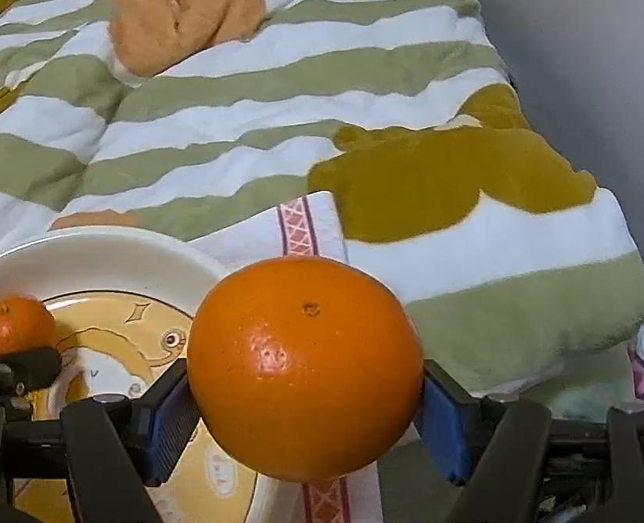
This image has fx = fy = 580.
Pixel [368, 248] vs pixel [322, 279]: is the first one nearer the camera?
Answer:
no
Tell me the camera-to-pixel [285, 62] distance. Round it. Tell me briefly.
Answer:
Pixel [285, 62] sits about 69 centimetres away.
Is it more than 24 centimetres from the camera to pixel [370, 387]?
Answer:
no
